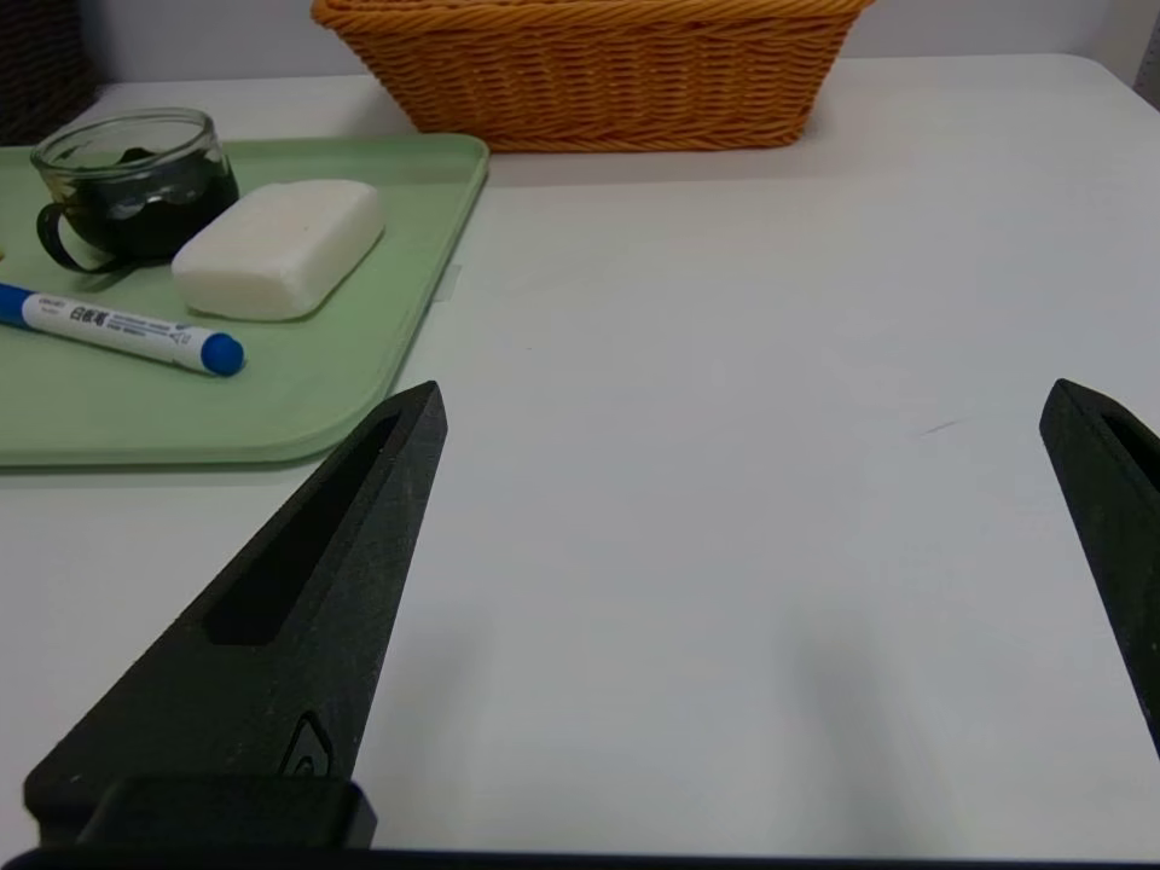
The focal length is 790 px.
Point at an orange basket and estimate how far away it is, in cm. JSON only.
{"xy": [595, 74], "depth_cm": 41.5}
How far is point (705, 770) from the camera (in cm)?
18.6
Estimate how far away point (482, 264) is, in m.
0.37
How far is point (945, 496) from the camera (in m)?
0.25
